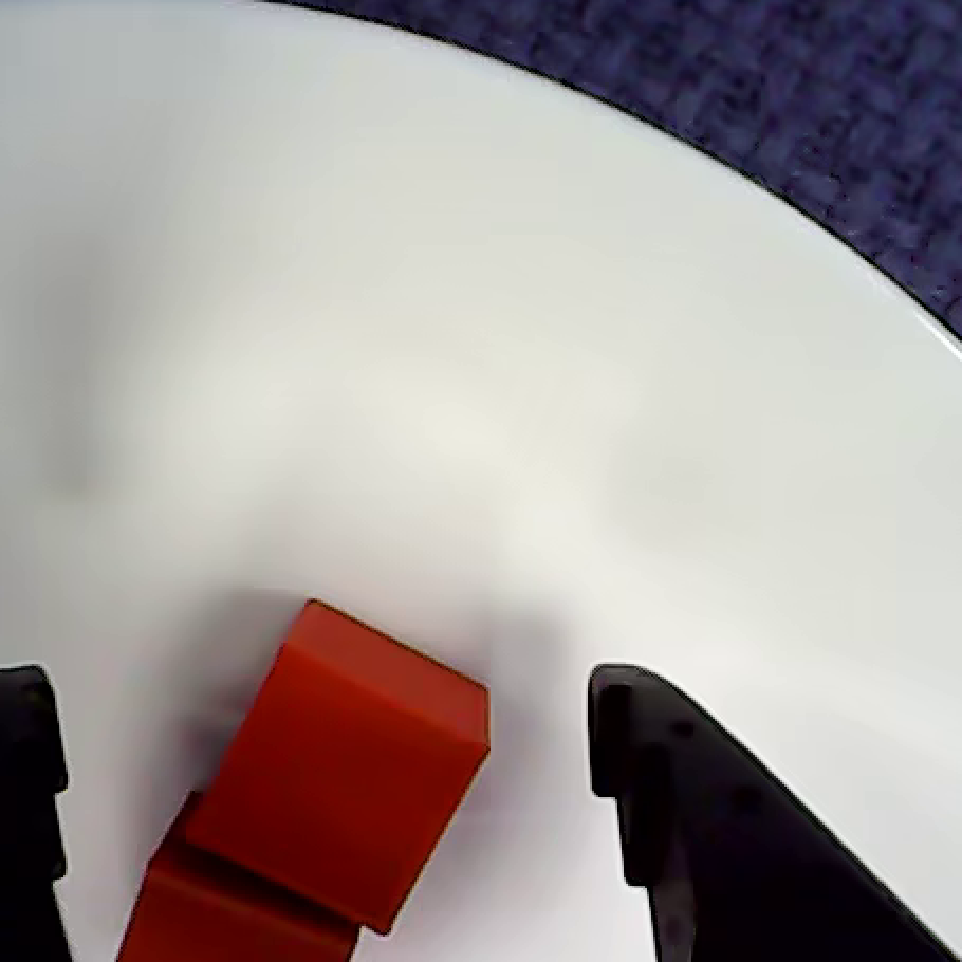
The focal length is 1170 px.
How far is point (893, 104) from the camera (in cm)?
11.5
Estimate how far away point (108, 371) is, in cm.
11.8
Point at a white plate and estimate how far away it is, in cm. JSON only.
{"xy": [123, 322], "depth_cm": 11.6}
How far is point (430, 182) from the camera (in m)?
0.108
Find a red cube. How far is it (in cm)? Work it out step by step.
Pixel: (358, 751)
Edges: (247, 716), (447, 822)
Size in the image = √((447 - 247)² + (822 - 716)²) = 226 px
Actual size ≈ 2.3 cm
Distance from the camera = focal length × actual size / size in the image = 1170 × 2.3 / 226 = 11.9 cm
